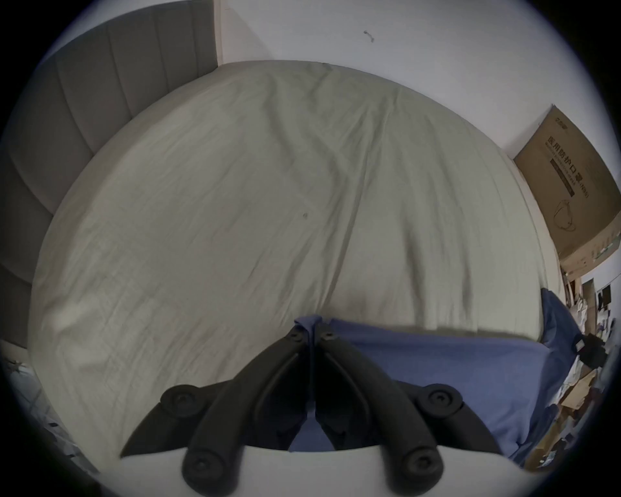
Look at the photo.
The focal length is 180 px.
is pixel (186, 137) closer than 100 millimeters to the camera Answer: no
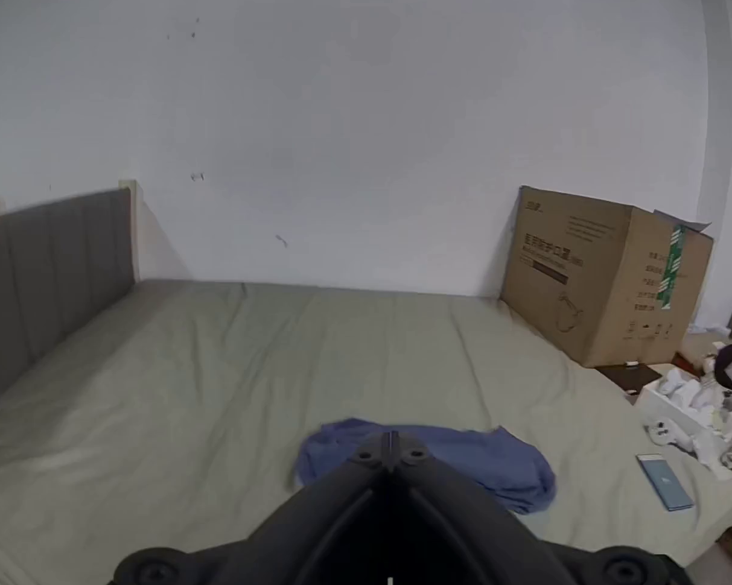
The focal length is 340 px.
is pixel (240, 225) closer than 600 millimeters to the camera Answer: no
